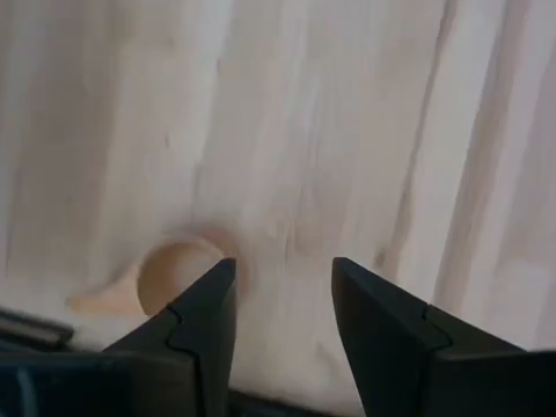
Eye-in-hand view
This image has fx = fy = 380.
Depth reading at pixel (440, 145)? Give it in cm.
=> 34.8 cm.
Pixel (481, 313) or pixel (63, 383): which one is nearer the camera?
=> Pixel (63, 383).
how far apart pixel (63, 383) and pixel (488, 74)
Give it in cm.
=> 39.6 cm.
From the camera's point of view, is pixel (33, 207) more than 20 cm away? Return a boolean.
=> True
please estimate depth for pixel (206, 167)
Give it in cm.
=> 35.3 cm.
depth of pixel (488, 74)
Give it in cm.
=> 34.4 cm.
